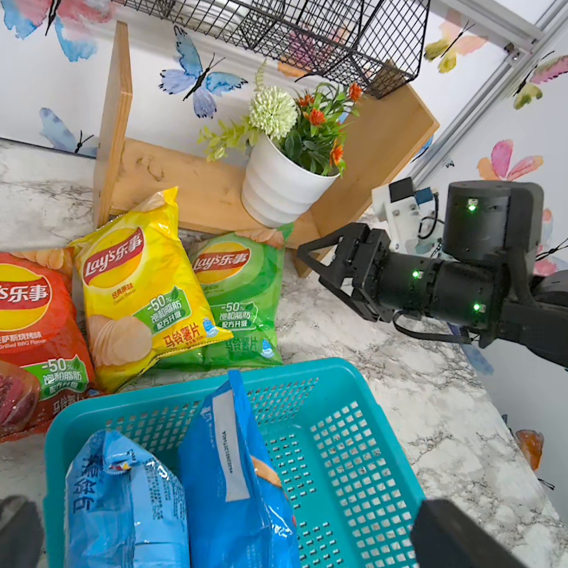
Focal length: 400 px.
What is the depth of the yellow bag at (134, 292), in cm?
43.1
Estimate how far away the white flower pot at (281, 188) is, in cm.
55.3
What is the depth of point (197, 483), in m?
0.274
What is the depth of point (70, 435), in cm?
32.2
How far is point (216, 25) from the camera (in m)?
0.437
